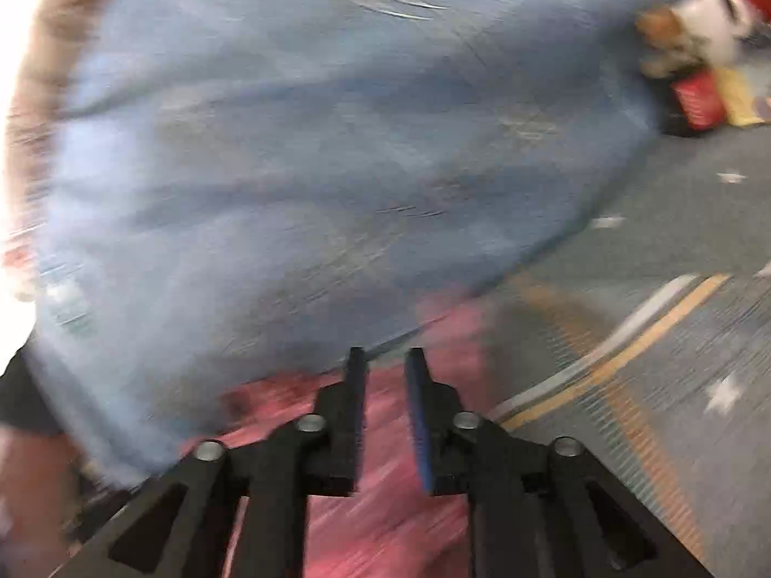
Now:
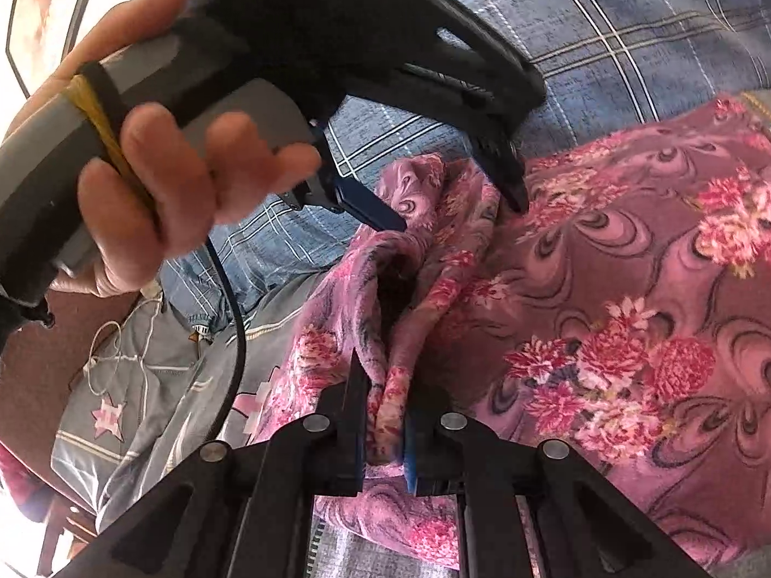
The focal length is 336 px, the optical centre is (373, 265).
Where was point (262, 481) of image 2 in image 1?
on the gripper
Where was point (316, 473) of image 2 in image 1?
on the gripper
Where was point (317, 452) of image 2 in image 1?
on the gripper
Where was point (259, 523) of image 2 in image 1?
on the gripper
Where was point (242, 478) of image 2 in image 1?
on the gripper
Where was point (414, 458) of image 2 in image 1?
on the gripper
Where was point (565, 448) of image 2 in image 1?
on the gripper
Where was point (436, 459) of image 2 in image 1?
on the gripper
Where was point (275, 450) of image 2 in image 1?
on the gripper
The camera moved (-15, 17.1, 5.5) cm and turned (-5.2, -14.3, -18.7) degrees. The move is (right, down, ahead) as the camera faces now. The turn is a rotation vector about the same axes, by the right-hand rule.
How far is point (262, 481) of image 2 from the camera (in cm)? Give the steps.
Same point in image 1: it moves with the camera, so can't triangulate
Estimated depth ≈ 5.5 cm
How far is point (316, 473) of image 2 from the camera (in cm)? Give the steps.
Same point in image 1: it moves with the camera, so can't triangulate
Estimated depth ≈ 6.5 cm
